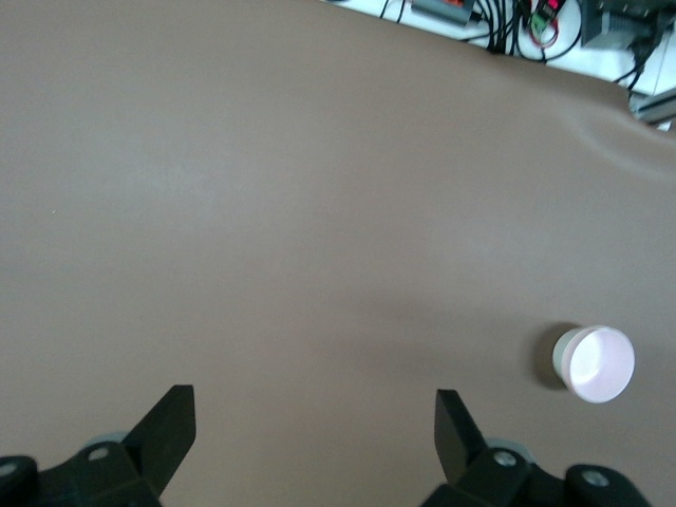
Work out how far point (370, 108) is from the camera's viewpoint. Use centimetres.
That's 65.4 cm.
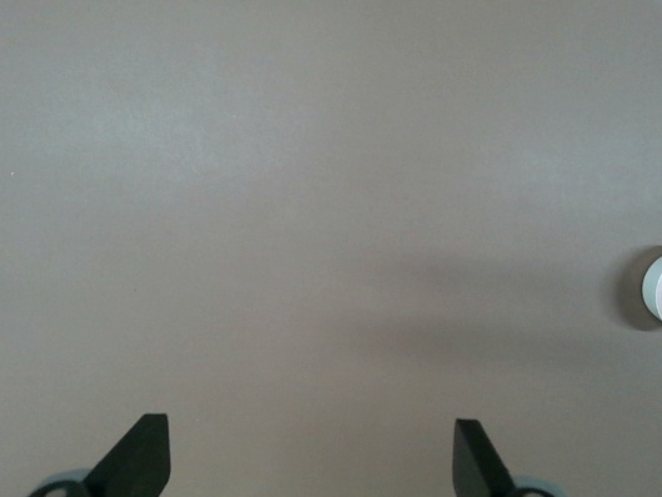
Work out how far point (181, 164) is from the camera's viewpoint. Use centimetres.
That's 61.8 cm.
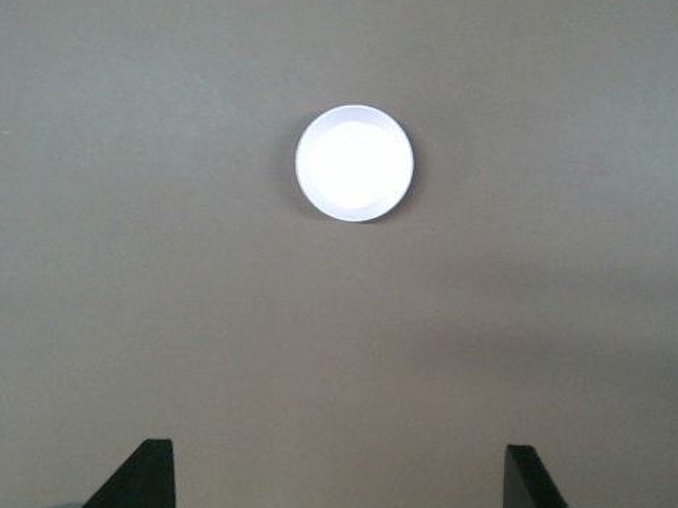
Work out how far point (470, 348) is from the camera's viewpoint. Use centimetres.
That's 64.6 cm.
